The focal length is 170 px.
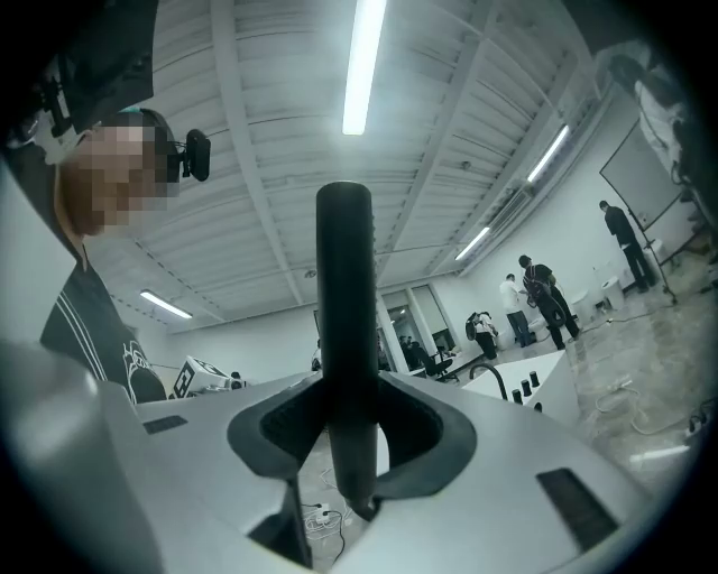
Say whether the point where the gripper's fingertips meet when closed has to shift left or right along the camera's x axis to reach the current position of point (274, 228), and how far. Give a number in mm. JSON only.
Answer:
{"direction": "left", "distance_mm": 943}

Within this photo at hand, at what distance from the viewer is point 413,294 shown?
174.36 inches

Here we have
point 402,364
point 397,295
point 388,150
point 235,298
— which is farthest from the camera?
point 397,295

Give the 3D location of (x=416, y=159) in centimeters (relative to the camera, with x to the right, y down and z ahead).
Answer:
(68.5, -148.9, 159.8)

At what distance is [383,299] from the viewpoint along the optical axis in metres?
4.27

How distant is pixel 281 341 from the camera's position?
135.37 inches

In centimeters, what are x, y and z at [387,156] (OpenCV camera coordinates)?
(32.5, -141.1, 150.4)

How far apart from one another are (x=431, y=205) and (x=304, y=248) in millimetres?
2048

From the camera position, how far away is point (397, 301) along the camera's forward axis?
172.84 inches

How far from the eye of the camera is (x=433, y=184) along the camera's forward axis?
6.477 feet

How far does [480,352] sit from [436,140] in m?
4.73

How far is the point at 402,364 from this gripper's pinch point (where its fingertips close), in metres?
3.98

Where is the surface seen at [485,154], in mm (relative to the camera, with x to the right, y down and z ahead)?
(1740, -1842, 1592)

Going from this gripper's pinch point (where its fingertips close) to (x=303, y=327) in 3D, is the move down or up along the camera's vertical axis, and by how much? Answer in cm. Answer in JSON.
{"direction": "down", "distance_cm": 80.3}

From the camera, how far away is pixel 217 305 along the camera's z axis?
2.92 m

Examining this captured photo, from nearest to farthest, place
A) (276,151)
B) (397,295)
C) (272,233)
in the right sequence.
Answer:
(276,151) → (272,233) → (397,295)

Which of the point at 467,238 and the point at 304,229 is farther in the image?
the point at 467,238

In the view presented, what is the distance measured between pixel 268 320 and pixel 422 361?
3515 millimetres

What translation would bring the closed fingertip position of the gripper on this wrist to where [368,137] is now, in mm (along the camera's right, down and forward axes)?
(118, -1501, 1177)

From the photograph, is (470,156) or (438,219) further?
(438,219)

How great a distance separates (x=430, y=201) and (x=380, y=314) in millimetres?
2692

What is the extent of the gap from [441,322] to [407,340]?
3.683ft

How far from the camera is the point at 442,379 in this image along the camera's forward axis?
322.2 cm

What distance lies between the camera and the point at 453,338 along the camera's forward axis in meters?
4.03

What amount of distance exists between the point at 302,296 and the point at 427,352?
331.3 centimetres

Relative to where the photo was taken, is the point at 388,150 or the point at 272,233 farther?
the point at 272,233

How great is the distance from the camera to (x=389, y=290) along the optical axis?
438.1 cm
